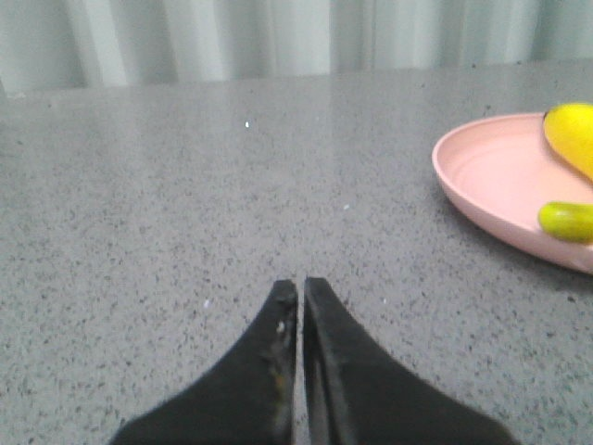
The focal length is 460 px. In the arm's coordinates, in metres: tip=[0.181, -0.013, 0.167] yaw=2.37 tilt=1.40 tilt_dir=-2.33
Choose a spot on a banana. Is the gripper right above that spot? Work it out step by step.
Banana: at (574, 134)
Going straight down, the gripper lands: below the image
Offset right in the image: about 0.195 m
Offset up in the image: about 0.214 m
Image right, in the arm's axes = (cos(yaw), sin(yaw)) = (cos(2.37), sin(2.37)) = (-0.717, 0.697)
Image up, in the arm's axes = (-sin(yaw), cos(yaw)) = (-0.697, -0.717)
Move = offset right * image right + offset up * image up = 0.195 * (-0.717, 0.697) + 0.214 * (-0.697, -0.717) = (-0.289, -0.018) m
Goal = tip + move = (0.181, -0.013) + (-0.289, -0.018) = (-0.108, -0.031) m
Distance to move = sqrt((-0.289)^2 + (-0.018)^2) = 0.290 m
Lined up (within 0.02 m)? 0.290 >= 0.02, so no
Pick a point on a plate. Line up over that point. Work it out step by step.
Plate: at (492, 182)
Going straight down, the gripper lands: below the image
Offset right in the image: about 0.139 m
Offset up in the image: about 0.200 m
Image right, in the arm's axes = (cos(yaw), sin(yaw)) = (cos(2.37), sin(2.37)) = (-0.717, 0.697)
Image up, in the arm's axes = (-sin(yaw), cos(yaw)) = (-0.697, -0.717)
Move = offset right * image right + offset up * image up = 0.139 * (-0.717, 0.697) + 0.200 * (-0.697, -0.717) = (-0.239, -0.047) m
Goal = tip + move = (0.181, -0.013) + (-0.239, -0.047) = (-0.058, -0.060) m
Distance to move = sqrt((-0.239)^2 + (-0.047)^2) = 0.244 m
Already lined up (within 0.02 m)? 0.244 >= 0.02, so no
